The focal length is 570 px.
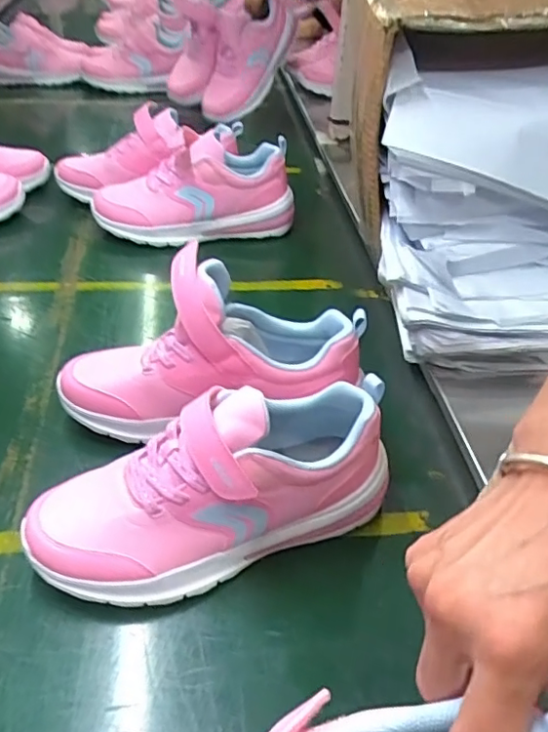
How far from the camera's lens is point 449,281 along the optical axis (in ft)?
1.822

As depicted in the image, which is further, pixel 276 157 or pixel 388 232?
pixel 276 157

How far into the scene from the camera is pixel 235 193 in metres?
0.728

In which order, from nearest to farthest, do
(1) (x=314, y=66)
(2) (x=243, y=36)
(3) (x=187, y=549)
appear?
(3) (x=187, y=549) < (2) (x=243, y=36) < (1) (x=314, y=66)

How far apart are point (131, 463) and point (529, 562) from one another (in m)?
0.277

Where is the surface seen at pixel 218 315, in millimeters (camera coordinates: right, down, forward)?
(-42, -38, 434)

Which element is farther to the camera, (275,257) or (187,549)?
(275,257)

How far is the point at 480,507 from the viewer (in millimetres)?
240

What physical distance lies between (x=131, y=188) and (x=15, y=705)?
22.89 inches

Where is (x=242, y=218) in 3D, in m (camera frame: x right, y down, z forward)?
(-0.042, -0.194, 0.751)

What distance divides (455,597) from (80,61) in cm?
123.8

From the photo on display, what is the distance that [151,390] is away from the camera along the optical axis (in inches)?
18.86

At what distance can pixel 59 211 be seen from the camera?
0.813 meters

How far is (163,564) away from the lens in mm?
391

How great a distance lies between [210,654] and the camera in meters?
0.388

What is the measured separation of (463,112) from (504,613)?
463 millimetres

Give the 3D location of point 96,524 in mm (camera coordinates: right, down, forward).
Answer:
(-120, 107, 386)

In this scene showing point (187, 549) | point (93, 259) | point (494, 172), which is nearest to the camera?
point (187, 549)

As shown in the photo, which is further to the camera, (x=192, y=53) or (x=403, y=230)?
(x=192, y=53)

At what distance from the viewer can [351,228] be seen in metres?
0.803

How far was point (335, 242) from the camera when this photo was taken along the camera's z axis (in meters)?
0.818

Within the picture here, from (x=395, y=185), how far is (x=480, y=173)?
0.251ft

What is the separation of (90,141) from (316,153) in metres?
0.565
